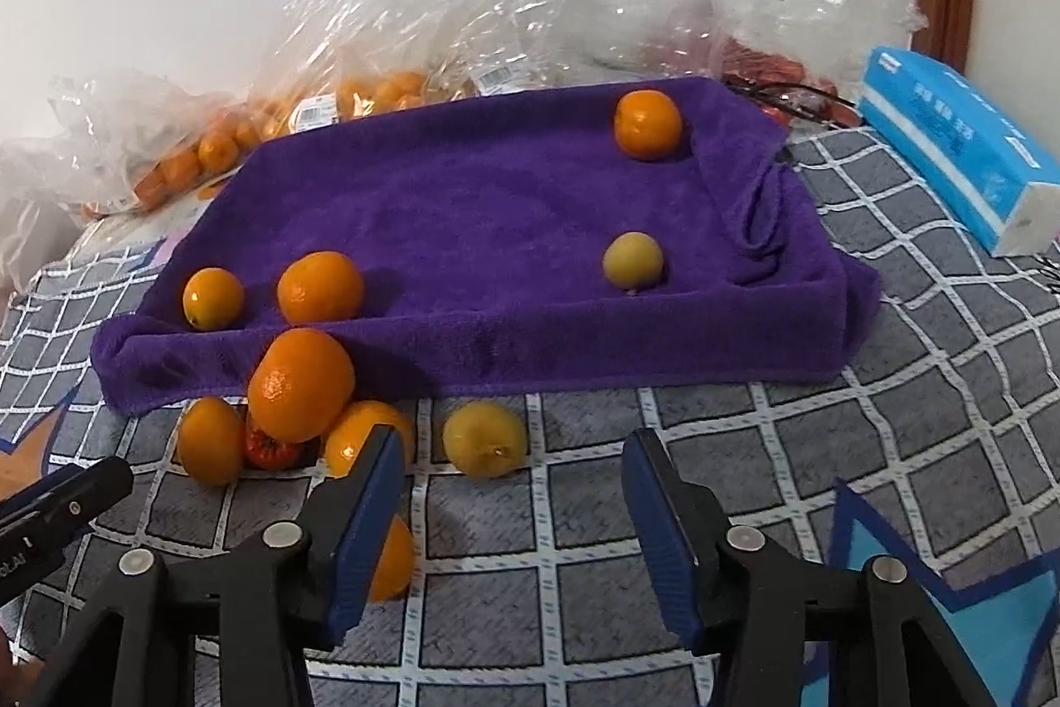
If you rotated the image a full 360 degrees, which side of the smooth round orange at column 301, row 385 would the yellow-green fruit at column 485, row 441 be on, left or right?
right

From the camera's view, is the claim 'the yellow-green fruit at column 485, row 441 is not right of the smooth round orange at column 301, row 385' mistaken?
yes

